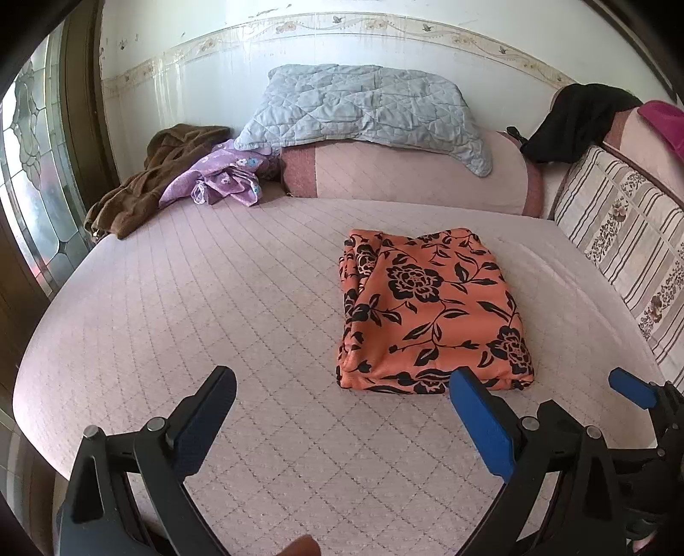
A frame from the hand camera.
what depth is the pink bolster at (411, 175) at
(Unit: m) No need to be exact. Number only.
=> 0.61
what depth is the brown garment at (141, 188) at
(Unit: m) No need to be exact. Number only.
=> 0.52
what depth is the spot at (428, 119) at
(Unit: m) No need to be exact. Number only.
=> 0.50
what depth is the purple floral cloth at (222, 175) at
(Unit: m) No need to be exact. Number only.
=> 0.54
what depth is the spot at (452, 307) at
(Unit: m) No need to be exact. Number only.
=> 0.29
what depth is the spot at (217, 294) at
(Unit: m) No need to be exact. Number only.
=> 0.37
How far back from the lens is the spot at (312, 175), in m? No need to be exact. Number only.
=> 0.63
